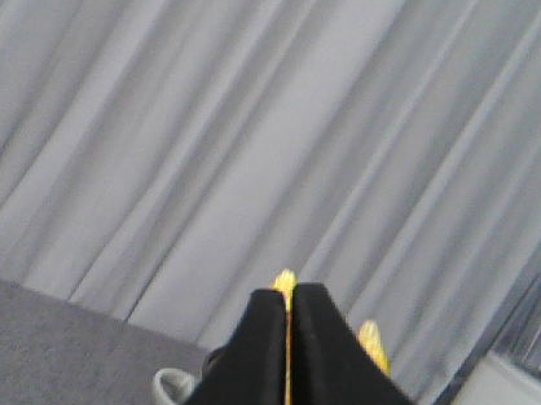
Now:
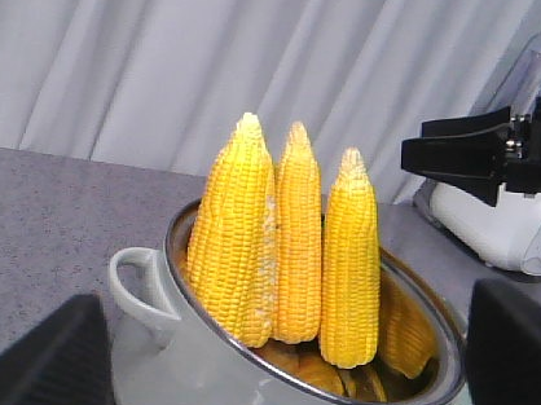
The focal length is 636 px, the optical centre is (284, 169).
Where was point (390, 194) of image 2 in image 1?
hidden
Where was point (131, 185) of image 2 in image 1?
[159, 350]
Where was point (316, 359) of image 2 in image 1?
out of view
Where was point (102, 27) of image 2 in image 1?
[163, 204]
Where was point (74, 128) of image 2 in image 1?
[119, 290]
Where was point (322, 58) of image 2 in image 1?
[347, 258]
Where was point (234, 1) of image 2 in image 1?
[276, 197]
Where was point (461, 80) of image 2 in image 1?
[474, 298]
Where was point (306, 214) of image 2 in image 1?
hidden
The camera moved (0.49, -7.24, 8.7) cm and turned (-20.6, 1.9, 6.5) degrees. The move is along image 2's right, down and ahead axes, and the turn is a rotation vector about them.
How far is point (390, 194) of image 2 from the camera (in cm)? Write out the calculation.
Match in image 1: hidden, so can't triangulate
Depth ≈ 107.4 cm
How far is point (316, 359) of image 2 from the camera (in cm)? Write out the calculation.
Match in image 1: out of view, so can't triangulate
Depth ≈ 54.3 cm
